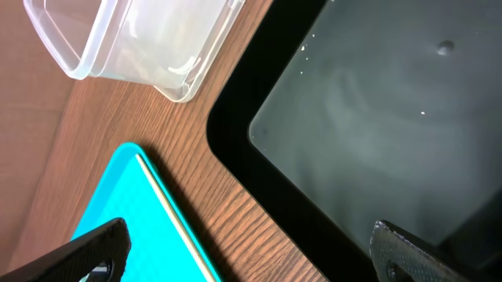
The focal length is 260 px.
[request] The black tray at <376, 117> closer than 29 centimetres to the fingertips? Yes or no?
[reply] Yes.
